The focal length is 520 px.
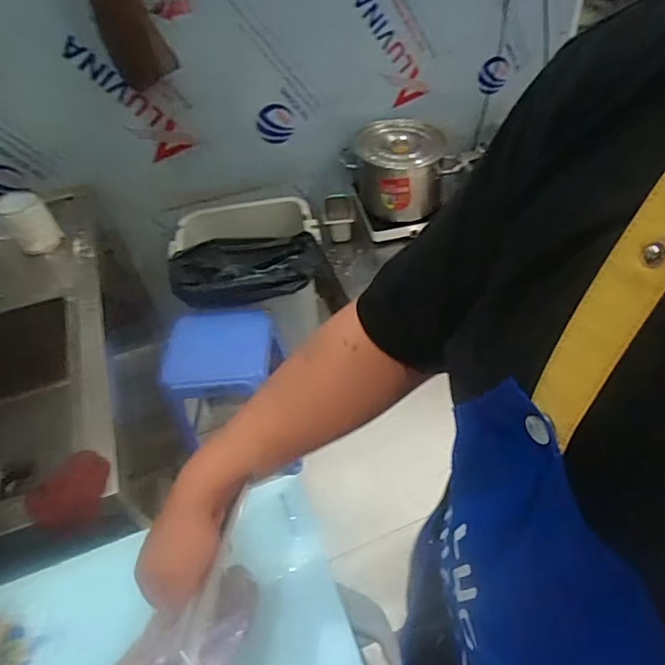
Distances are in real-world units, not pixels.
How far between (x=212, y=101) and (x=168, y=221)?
0.415 metres

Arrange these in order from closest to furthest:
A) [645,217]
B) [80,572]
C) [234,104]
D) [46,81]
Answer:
[645,217]
[80,572]
[46,81]
[234,104]

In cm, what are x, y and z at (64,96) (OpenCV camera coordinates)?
(-65.8, -59.0, 144.1)

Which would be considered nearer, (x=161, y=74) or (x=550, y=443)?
(x=550, y=443)

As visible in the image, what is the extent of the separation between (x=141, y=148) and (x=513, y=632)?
162.3 centimetres

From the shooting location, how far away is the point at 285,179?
5.641ft

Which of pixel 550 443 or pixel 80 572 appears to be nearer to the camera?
pixel 550 443

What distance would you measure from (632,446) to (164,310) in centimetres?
183.2

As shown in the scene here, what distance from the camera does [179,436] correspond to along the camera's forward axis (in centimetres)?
171.5

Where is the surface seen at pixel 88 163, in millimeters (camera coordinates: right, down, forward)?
(-673, -470, 1592)

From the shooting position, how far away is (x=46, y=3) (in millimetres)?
1299

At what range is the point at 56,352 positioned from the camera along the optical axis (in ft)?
4.313

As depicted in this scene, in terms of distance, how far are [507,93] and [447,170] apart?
446mm

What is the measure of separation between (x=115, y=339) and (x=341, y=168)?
3.090 feet

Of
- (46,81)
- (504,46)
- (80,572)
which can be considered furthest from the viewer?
(504,46)

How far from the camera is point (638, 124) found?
20.8 cm

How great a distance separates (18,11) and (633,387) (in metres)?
1.530

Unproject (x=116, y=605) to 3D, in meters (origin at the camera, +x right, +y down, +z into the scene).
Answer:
(-0.248, 0.323, 0.623)

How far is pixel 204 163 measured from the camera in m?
1.675

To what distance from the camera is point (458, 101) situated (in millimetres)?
1766

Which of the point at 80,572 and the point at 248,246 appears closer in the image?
the point at 80,572

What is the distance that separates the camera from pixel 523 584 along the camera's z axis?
0.251 m

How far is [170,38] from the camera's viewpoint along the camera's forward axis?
55.10 inches
